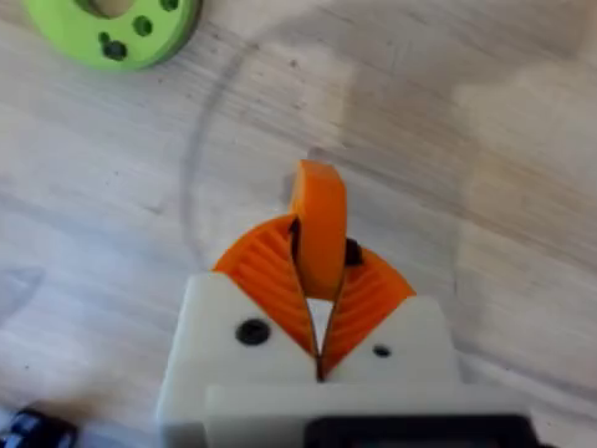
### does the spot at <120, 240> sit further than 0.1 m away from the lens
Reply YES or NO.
YES

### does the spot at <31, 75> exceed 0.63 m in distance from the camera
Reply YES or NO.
NO

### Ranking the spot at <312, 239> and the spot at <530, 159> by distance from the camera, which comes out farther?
spot at <530, 159>

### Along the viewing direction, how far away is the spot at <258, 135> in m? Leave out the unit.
0.270

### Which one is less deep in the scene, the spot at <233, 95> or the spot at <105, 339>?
spot at <233, 95>

